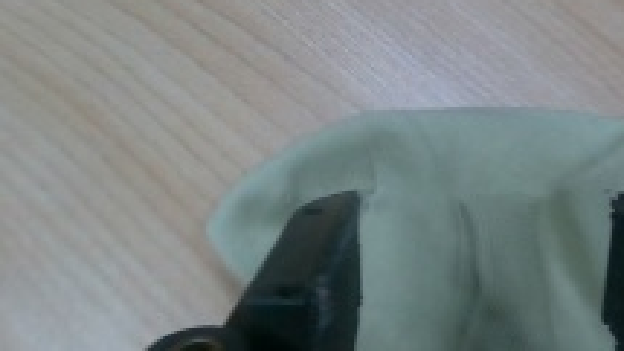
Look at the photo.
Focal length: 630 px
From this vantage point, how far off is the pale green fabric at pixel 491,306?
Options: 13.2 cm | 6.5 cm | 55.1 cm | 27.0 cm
13.2 cm
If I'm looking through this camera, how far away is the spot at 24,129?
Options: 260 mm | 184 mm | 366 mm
184 mm
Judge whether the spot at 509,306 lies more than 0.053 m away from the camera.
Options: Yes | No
Yes
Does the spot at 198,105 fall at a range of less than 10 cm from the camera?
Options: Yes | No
No
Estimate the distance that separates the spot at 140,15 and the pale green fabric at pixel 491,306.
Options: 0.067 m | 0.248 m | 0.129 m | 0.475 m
0.129 m
